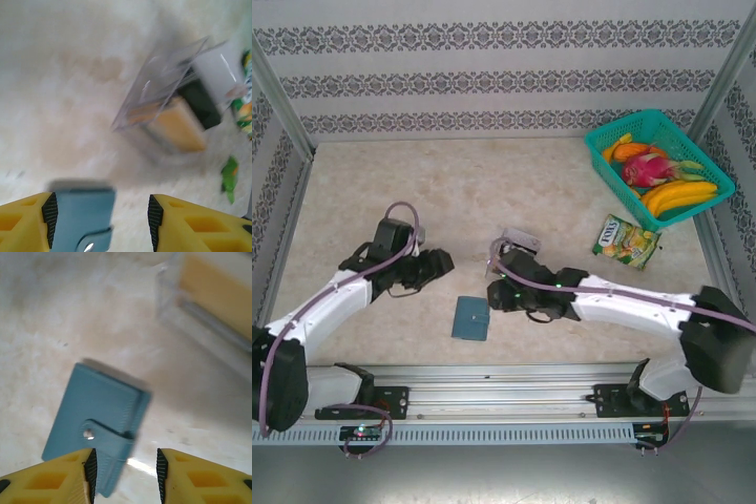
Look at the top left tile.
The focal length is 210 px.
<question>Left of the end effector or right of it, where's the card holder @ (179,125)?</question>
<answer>For the card holder @ (179,125), it's right.</answer>
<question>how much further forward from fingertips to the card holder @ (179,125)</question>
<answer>Around 4.7 inches to go.</answer>
